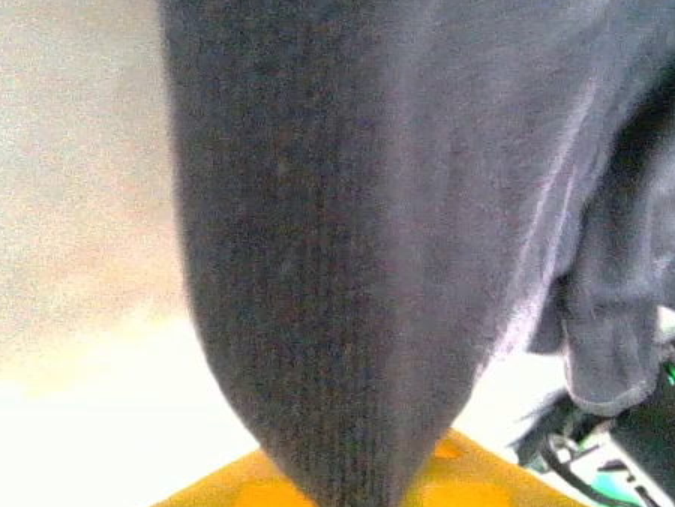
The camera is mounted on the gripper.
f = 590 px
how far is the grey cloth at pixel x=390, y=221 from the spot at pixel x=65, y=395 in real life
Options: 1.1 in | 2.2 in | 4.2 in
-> 2.2 in
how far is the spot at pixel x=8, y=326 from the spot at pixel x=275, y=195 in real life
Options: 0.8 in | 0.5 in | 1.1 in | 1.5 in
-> 1.5 in
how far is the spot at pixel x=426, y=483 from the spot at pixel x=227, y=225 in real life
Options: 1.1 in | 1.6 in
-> 1.6 in
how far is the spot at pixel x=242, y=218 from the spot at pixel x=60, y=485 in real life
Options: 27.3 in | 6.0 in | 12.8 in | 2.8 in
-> 2.8 in
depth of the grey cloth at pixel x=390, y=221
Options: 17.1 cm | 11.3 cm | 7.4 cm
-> 7.4 cm
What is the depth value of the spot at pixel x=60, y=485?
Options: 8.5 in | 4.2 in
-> 4.2 in
